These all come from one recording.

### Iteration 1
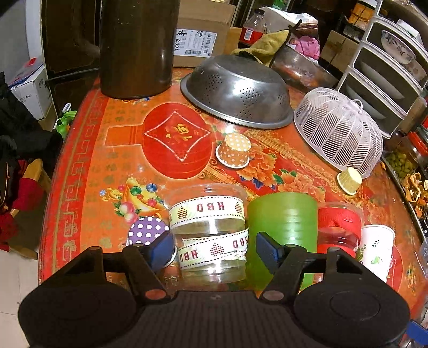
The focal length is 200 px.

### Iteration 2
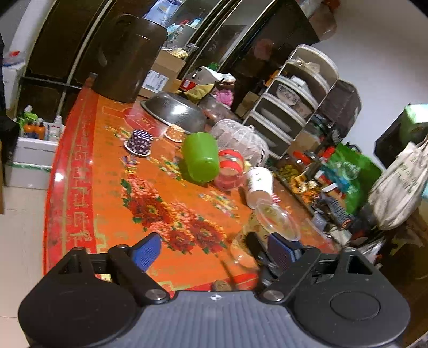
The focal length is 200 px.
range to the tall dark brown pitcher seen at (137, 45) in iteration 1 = 0.250 m
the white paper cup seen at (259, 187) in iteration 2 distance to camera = 0.389 m
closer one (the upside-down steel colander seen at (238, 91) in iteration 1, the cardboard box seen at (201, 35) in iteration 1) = the upside-down steel colander
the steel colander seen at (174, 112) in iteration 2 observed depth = 0.555 m
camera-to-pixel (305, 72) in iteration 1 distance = 0.483 m
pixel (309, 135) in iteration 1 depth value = 0.338 m
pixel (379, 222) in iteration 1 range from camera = 0.282 m
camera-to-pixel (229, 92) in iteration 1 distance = 0.323 m
